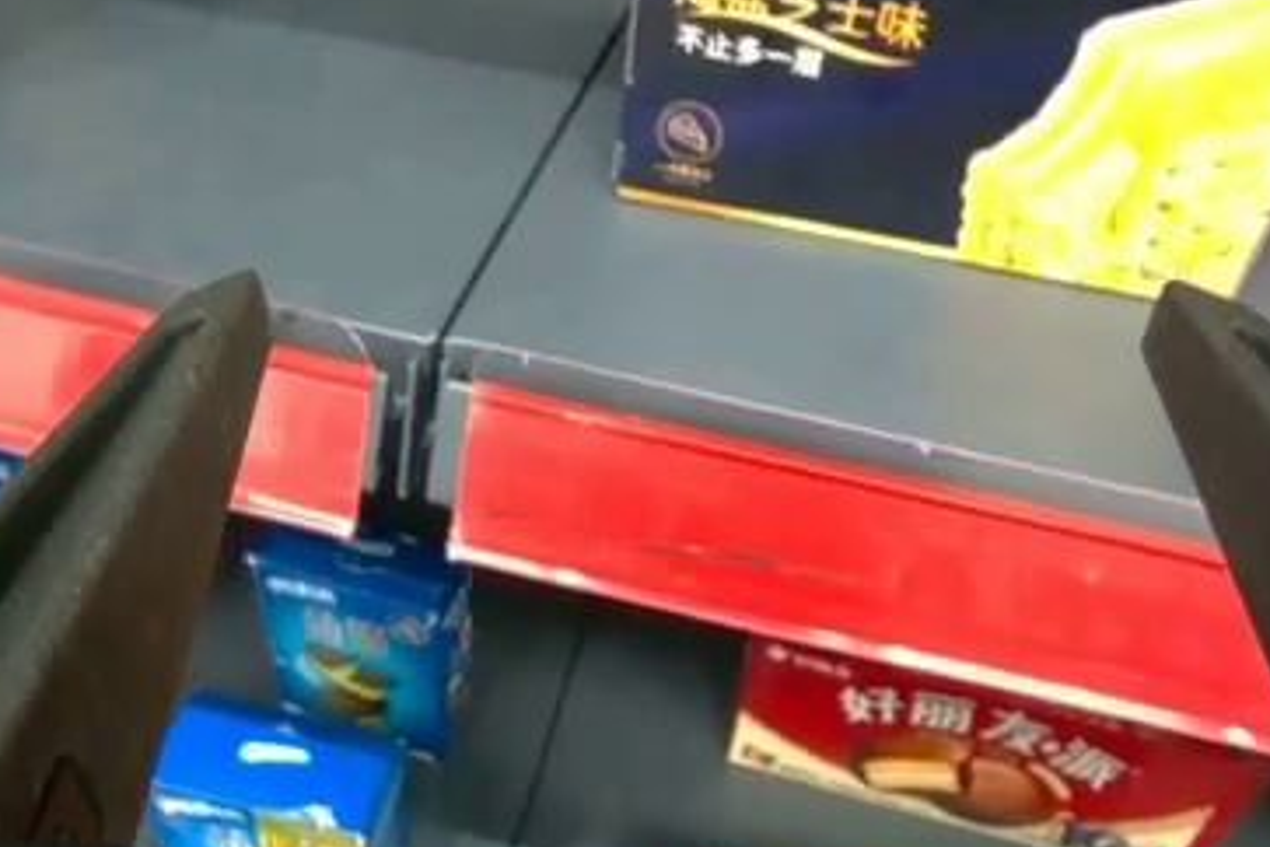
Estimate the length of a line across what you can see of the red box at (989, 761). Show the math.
Physical size ≈ 26.5 cm
Edges: (744, 697), (1231, 825)
Apparent size = √((1231 − 744)² + (825 − 697)²) = 504 px
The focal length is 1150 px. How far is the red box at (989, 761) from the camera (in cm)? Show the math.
Distance = focal length × physical size / apparent size = 1150 × 26.5 / 504 = 60.5 cm
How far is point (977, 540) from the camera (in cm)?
25.5
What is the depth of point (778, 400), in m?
0.26
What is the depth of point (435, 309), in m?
0.28
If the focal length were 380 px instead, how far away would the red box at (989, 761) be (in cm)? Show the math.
Distance = focal length × physical size / apparent size = 380 × 26.5 / 504 = 20.0 cm
